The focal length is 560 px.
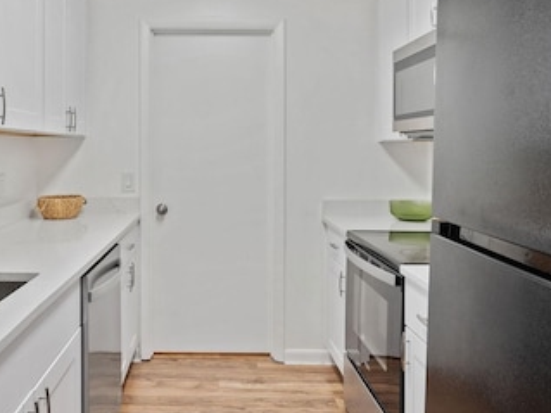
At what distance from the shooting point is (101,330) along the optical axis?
2071 mm

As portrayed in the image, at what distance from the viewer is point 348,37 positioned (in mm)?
3225

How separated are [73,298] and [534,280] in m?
1.42

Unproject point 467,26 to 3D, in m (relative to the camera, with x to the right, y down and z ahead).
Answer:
(0.27, -0.26, 0.82)

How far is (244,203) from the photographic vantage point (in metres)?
3.36

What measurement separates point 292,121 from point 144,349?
1.58 m

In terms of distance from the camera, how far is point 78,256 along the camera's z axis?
1878mm

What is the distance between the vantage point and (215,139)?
3.30 metres

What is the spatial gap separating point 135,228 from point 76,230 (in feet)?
2.11

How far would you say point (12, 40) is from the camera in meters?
1.87

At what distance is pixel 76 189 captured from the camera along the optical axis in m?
3.13

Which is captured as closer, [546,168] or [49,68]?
[546,168]

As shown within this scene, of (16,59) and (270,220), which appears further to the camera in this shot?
(270,220)

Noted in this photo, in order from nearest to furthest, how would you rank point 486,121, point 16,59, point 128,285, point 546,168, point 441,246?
point 546,168 < point 486,121 < point 441,246 < point 16,59 < point 128,285

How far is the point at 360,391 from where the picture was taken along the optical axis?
2497 mm

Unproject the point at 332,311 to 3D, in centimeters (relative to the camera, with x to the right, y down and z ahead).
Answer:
(30, 57, 319)

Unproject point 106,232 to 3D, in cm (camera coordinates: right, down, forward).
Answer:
(-76, 11, 242)

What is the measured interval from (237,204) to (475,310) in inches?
102

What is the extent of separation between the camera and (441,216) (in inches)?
36.9

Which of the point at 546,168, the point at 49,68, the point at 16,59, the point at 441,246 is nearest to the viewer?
the point at 546,168

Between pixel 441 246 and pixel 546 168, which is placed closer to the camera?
pixel 546 168

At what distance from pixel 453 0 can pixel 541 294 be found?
469mm

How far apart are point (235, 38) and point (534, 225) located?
2.81m
